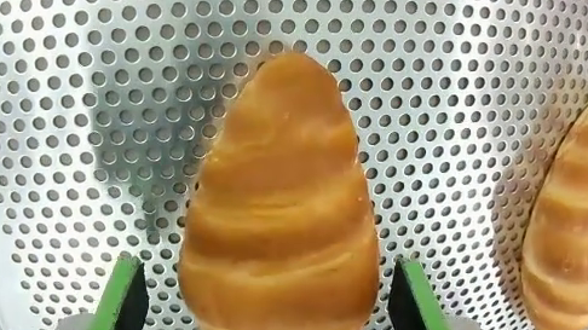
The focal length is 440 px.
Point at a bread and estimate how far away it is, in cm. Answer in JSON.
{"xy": [280, 259], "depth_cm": 12.3}
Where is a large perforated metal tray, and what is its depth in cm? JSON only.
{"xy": [78, 33], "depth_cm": 13.4}
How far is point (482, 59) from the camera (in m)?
0.157
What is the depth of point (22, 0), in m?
0.127
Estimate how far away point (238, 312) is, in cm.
12.6
